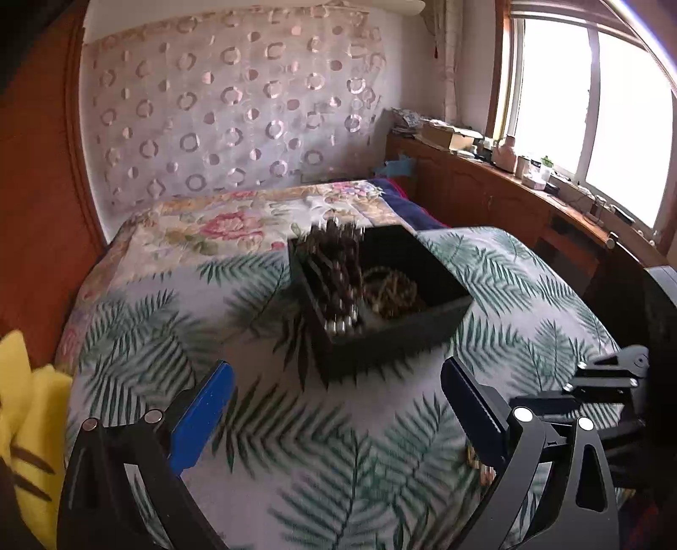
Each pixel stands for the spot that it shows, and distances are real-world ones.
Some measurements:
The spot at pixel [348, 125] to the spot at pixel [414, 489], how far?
2.179 m
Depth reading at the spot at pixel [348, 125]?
1.782 m
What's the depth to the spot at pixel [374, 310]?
0.230 m
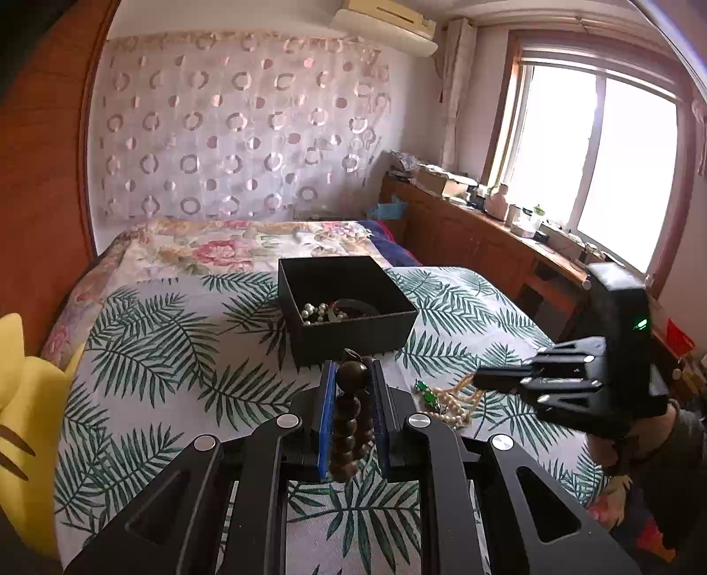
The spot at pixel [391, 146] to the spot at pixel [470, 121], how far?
0.732 m
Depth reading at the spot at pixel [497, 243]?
1.343 m
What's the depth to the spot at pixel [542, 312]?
1.321 m
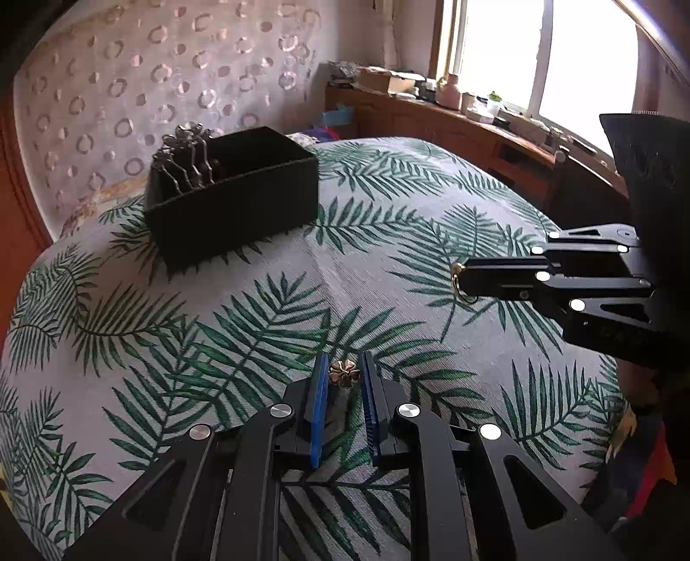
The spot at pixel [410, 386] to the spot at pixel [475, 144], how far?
1.354 m
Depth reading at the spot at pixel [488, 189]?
0.297 m
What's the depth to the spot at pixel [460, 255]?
0.199 m
